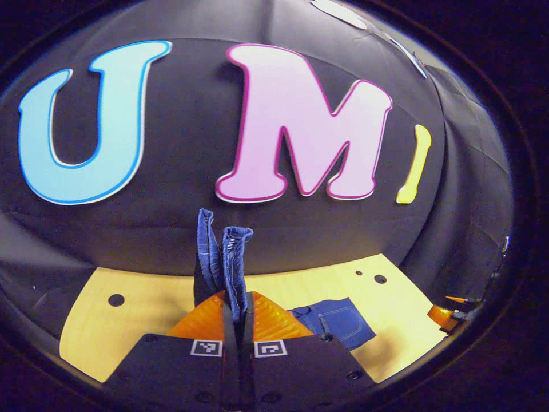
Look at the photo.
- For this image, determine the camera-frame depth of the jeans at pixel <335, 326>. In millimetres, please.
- 353 mm from the camera.
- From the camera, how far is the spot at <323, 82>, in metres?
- It's 0.229 m away.
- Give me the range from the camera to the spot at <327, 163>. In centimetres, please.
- Its depth is about 30.8 cm.
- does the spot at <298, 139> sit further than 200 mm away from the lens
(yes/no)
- yes
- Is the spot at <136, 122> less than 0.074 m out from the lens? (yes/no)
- no
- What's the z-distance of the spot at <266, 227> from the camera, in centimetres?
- 35.0 cm or so.
